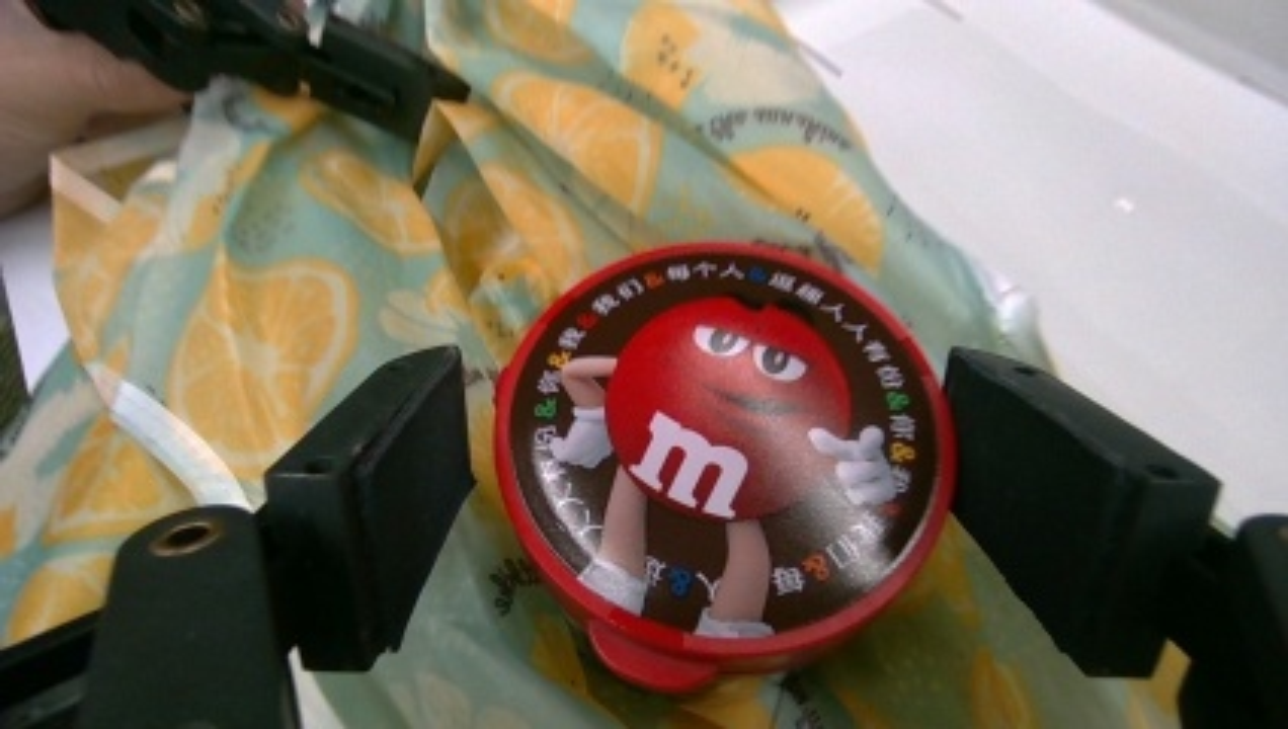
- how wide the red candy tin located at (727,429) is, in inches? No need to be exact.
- 2 inches.
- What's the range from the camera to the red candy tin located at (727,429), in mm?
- 82 millimetres.
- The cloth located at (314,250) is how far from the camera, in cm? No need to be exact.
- 14 centimetres.
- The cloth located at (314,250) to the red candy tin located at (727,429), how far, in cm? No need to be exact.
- 10 centimetres.
